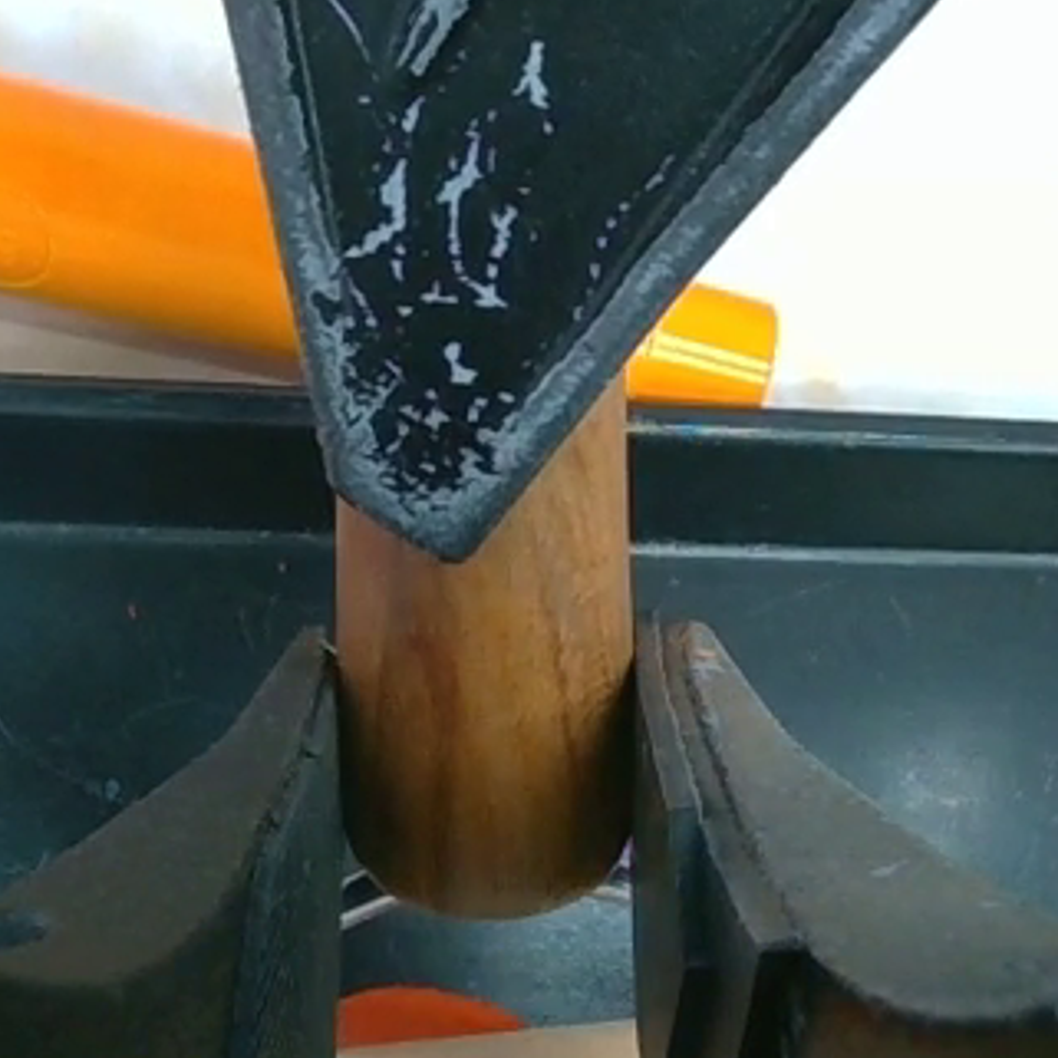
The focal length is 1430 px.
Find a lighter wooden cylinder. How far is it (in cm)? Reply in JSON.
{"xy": [486, 647], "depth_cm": 12.1}
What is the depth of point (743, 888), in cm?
8.1
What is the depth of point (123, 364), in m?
0.237
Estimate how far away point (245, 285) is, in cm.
21.7
